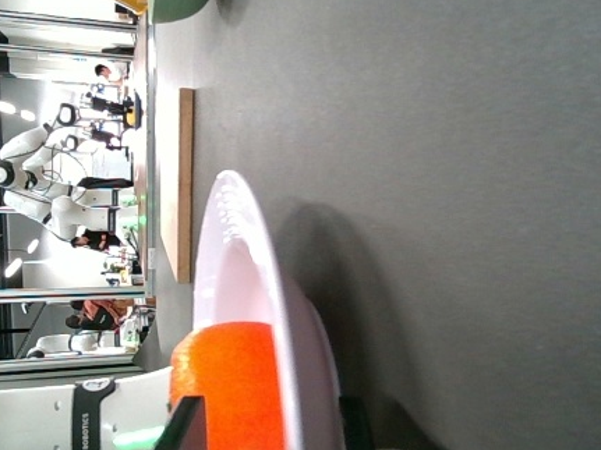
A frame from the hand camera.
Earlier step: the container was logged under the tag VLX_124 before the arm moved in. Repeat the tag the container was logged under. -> The container was logged under the tag VLX_124.
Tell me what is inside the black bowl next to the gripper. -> The bowl is not black but pale pinkish-white, and a bright orange rounded object is in or beside it.
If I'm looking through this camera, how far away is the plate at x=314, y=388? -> 0.156 meters
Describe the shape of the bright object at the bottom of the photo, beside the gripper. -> It looks rounded.
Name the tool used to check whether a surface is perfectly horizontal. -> A spirit level.
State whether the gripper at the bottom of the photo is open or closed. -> The gripper is open, with its two dark fingers spread apart.
